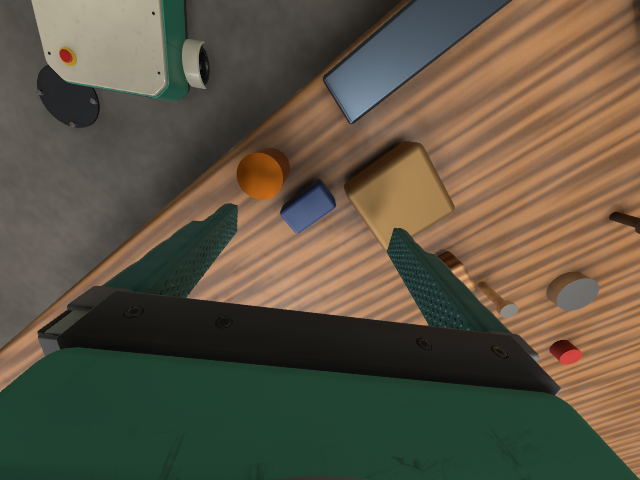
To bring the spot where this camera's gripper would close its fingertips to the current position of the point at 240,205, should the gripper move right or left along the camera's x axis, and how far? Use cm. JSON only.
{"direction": "left", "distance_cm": 9.7}

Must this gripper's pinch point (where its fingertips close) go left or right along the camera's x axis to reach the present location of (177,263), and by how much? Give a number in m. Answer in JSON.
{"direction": "left", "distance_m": 0.061}

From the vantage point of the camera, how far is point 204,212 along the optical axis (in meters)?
0.317

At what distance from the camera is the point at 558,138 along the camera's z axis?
0.284m

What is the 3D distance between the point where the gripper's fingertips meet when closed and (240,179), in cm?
9.2

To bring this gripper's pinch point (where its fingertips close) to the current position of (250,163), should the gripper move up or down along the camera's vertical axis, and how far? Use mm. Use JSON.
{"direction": "up", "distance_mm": 62}

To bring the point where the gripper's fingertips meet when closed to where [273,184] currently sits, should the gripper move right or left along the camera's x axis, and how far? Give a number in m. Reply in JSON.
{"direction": "left", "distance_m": 0.041}

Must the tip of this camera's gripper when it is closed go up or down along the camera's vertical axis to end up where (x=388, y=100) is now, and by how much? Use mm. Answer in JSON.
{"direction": "up", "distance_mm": 142}

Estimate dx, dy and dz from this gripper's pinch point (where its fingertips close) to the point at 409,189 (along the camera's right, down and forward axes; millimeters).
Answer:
(96, -44, 48)

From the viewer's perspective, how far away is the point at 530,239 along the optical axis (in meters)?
0.336

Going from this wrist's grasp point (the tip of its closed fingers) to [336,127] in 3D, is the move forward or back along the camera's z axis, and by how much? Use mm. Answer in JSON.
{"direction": "forward", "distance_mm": 69}

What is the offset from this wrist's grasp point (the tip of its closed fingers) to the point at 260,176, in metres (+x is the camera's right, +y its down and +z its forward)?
(-0.053, -0.052, 0.027)

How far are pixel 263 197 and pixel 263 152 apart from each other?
4.2cm

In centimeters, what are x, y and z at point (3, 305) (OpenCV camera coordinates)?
(-176.5, 36.5, 138.0)

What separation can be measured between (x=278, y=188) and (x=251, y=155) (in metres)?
0.038

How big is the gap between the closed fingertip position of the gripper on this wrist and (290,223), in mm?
85

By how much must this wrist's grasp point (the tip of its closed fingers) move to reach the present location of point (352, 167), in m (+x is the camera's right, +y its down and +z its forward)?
(0.042, -0.078, 0.087)

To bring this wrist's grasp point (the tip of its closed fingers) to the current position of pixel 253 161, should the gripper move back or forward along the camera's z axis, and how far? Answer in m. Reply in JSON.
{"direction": "forward", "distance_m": 0.021}

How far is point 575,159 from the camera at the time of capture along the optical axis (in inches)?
11.55

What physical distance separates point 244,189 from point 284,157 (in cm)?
6.6
